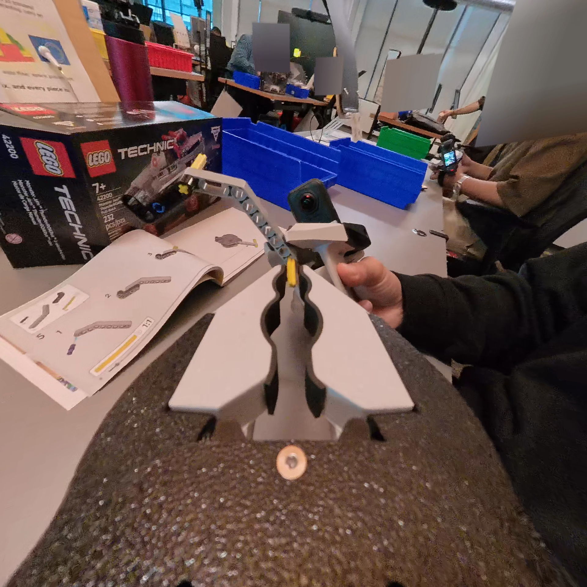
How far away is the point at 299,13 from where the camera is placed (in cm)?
480.8

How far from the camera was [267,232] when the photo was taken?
135 mm

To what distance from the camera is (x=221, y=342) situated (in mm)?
83

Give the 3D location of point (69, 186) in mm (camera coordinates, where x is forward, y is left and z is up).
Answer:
(238, 216, 104)

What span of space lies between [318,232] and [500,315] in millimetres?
278

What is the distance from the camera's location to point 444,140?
3.470ft

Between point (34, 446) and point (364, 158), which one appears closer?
point (34, 446)

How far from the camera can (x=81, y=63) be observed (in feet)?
1.050

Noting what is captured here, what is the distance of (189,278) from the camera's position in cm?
26.3

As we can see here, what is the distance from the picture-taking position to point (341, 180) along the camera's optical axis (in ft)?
2.477

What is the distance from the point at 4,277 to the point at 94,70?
29.6 cm

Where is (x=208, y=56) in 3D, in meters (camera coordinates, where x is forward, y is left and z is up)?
(2.936, 1.012, 2.830)

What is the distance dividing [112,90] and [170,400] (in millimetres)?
481

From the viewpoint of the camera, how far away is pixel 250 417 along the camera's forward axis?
7.1cm

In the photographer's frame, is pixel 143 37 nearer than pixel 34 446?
No

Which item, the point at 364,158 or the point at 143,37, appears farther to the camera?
the point at 364,158

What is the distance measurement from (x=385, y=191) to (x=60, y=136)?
2.304 feet
